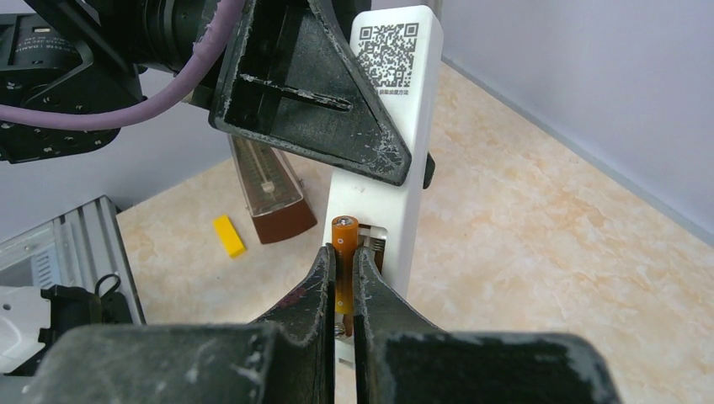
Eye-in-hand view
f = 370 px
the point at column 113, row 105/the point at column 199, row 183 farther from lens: point at column 199, row 183
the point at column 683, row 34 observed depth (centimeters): 42.9
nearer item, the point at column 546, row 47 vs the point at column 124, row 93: point at column 124, row 93
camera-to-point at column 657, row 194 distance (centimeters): 55.2
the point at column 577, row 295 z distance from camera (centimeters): 47.3
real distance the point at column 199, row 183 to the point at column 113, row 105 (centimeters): 46.0
